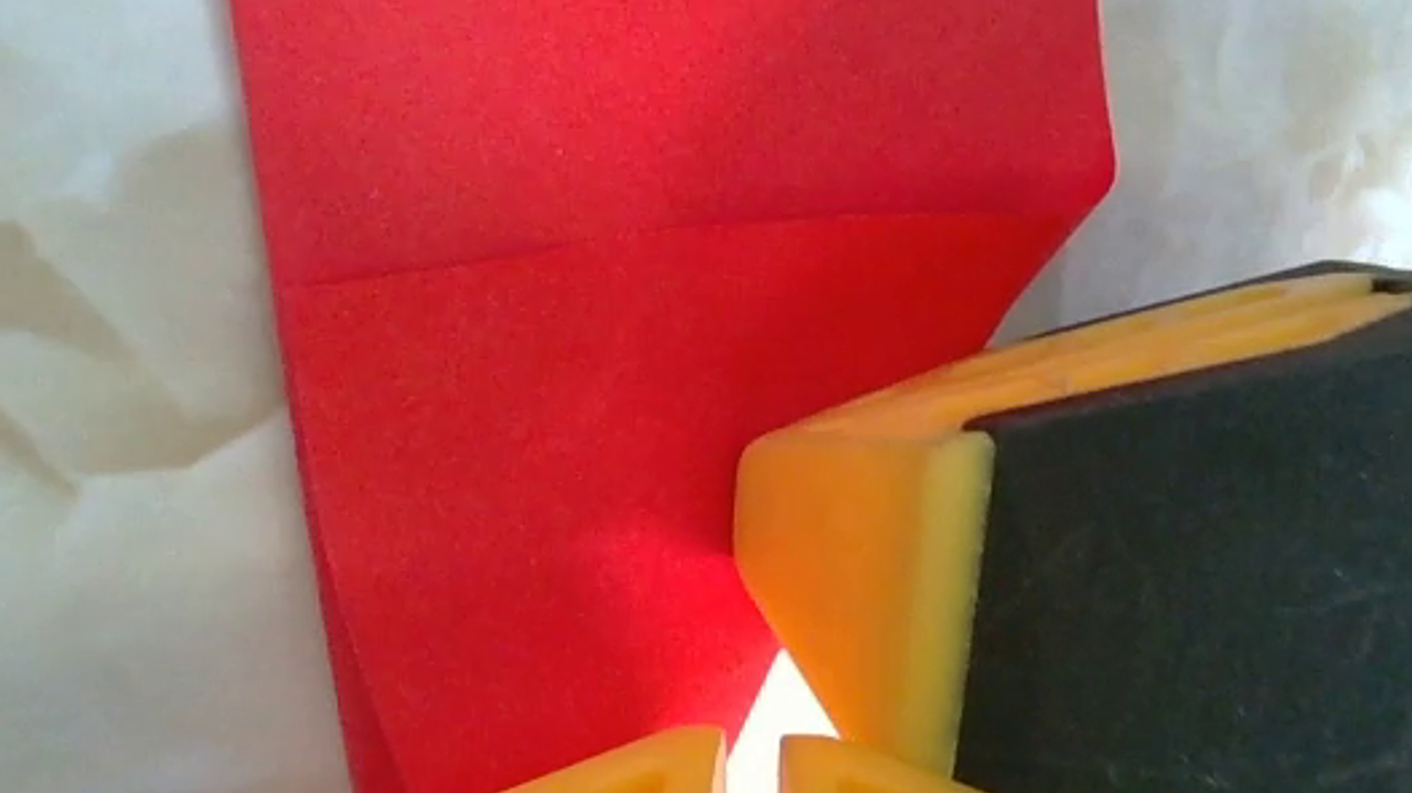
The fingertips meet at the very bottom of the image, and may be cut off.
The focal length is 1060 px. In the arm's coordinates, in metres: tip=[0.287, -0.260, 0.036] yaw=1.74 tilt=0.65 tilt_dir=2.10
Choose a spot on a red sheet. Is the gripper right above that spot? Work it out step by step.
Red sheet: pixel (673, 89)
Spot straight below the gripper: (636, 679)
Gap right in the picture: about 0.005 m
Gap up in the picture: about 0.060 m
Picture right, in the arm's axes = (cos(yaw), sin(yaw)) = (cos(1.74), sin(1.74)) = (-0.168, 0.986)
Picture up, in the arm's axes = (-sin(yaw), cos(yaw)) = (-0.986, -0.168)
Move = gap right * picture right + gap up * picture up = 0.005 * (-0.168, 0.986) + 0.060 * (-0.986, -0.168) = (-0.060, -0.005) m
Target = tip + move = (0.287, -0.260) + (-0.060, -0.005) = (0.227, -0.265) m
Length of the move = sqrt((-0.060)^2 + (-0.005)^2) = 0.060 m
Lined up (within 0.02 m)? 0.060 >= 0.02, so no
